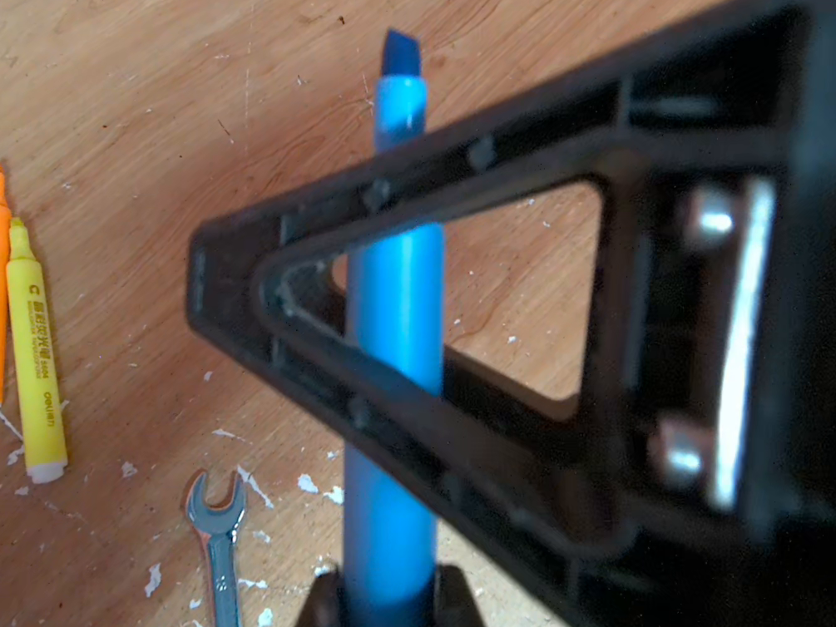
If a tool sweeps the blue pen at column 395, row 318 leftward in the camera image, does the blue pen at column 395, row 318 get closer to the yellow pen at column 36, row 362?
yes
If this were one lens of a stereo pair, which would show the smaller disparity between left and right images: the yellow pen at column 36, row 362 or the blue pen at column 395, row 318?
the yellow pen
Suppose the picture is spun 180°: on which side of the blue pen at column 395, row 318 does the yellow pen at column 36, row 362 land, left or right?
right
